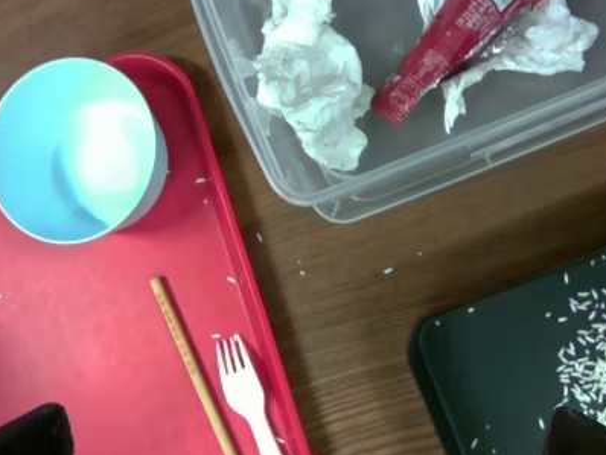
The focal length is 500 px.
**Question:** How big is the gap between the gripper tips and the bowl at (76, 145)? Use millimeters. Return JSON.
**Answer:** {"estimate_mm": 330}

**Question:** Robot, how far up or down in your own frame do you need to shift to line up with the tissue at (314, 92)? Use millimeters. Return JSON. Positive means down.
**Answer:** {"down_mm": -34}

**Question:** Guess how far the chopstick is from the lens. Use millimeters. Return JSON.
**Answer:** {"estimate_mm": 347}

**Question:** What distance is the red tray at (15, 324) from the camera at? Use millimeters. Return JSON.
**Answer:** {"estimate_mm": 364}

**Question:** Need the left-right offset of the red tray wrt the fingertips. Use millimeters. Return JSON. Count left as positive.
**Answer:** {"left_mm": 218}

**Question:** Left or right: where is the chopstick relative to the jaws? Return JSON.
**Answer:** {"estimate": "left"}

